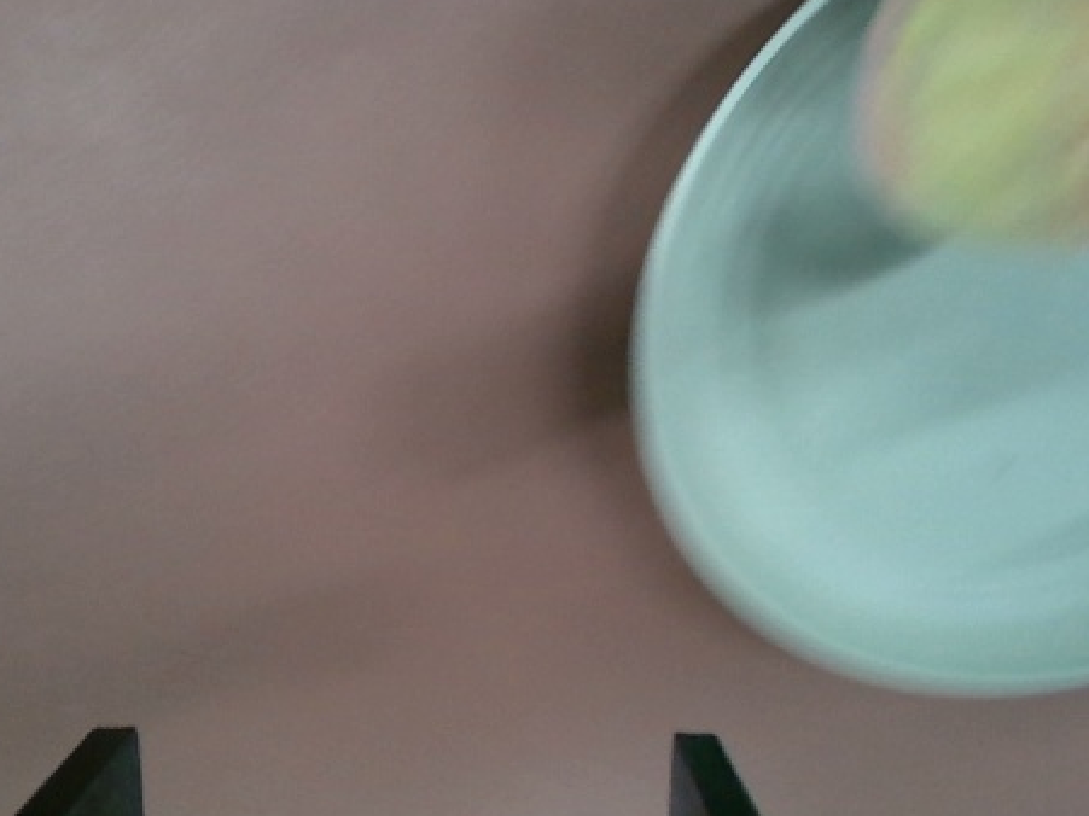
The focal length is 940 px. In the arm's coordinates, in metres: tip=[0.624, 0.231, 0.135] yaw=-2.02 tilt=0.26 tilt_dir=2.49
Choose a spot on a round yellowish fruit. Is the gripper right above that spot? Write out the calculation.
Round yellowish fruit: pixel (1039, 63)
Spot straight below the gripper: (459, 451)
Gap right in the picture ~ 0.116 m
Gap up in the picture ~ 0.112 m
Picture right, in the arm's axes = (cos(yaw), sin(yaw)) = (cos(-2.02), sin(-2.02)) = (-0.434, -0.901)
Picture up, in the arm's axes = (-sin(yaw), cos(yaw)) = (0.901, -0.434)
Move = gap right * picture right + gap up * picture up = 0.116 * (-0.434, -0.901) + 0.112 * (0.901, -0.434) = (0.051, -0.153) m
New position = tip + move = (0.624, 0.231) + (0.051, -0.153) = (0.675, 0.078) m
Distance to move = sqrt(0.051**2 + (-0.153)**2) = 0.161 m
Lined up (within 0.02 m)? 0.161 >= 0.02, so no
